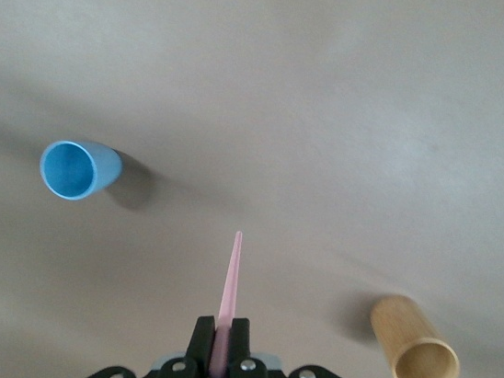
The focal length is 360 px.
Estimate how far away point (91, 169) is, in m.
0.568
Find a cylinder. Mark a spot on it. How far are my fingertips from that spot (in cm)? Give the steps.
Where the fingertips would meet: pixel (223, 335), depth ≈ 16.4 cm
Cylinder: pixel (423, 362), depth ≈ 49.6 cm
Forward = object depth - fingertip depth = 49.6 - 16.4 = 33.2 cm
Right of the fingertips ≈ 25.9 cm
Down from the fingertips ≈ 16.1 cm
Distance = √(forward² + right² + down²) = √(33.2² + 25.9² + 16.1²) = 45.1 cm
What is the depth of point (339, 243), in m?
0.551
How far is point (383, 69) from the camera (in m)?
0.491
